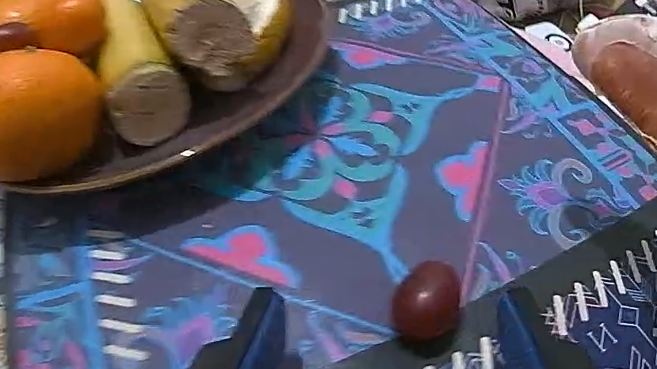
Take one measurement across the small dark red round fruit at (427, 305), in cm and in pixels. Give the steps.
Physical size ≈ 2.1 cm
Edges: (390, 305), (460, 305)
Apparent size = 460 - 390 = 70 px
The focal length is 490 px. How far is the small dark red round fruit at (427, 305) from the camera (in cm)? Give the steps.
Depth = focal length * physical size / apparent size = 490 * 2.1 / 70 = 14.7 cm
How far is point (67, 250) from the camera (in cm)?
15.1
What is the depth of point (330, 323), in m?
0.143
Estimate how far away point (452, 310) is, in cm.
13.8
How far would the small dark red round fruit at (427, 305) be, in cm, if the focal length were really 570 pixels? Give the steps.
Depth = focal length * physical size / apparent size = 570 * 2.1 / 70 = 17.1 cm
